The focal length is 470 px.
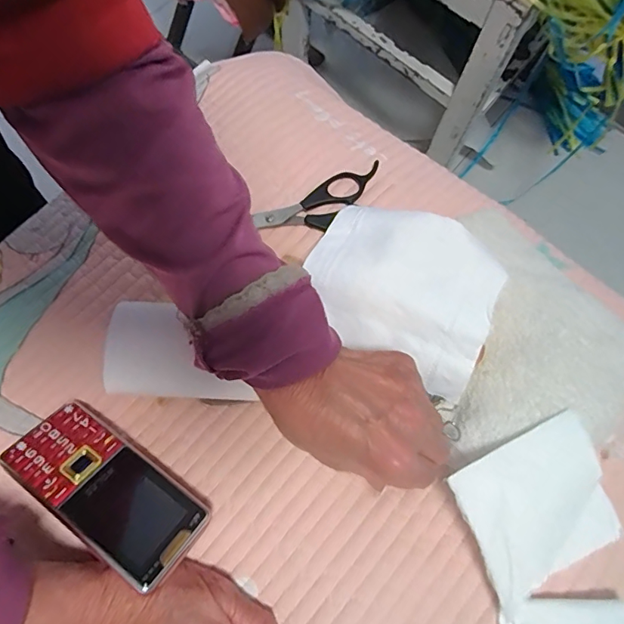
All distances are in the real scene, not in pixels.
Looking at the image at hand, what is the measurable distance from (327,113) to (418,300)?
0.694 ft

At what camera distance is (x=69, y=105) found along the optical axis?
205 millimetres

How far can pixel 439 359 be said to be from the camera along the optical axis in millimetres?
293

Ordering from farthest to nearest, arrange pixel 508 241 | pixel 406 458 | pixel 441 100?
pixel 441 100, pixel 508 241, pixel 406 458

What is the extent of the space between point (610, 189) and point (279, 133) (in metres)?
1.156

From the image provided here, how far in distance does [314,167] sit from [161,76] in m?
0.184

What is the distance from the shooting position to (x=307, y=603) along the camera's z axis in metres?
0.286

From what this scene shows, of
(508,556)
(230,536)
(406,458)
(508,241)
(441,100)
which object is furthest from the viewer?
(441,100)

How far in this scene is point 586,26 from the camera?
2.016 ft

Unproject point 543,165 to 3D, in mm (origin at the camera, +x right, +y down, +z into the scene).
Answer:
(524, -333, 1055)

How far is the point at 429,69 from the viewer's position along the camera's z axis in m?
0.760

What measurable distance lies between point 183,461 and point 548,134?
1.124m

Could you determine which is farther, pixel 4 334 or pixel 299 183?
pixel 299 183

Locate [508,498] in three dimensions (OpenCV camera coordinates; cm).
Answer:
(11.4, 10.8, 27.3)

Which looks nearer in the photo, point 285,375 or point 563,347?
point 285,375

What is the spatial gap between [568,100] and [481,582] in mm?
1136

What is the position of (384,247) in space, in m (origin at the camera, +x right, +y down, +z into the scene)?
(0.048, -0.043, 0.314)

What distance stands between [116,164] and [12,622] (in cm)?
23.2

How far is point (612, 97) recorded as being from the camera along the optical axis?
2.509ft

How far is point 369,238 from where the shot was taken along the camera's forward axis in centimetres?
32.4

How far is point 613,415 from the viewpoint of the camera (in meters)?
0.300

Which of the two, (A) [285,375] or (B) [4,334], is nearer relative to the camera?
(A) [285,375]

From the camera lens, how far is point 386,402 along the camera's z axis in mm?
249
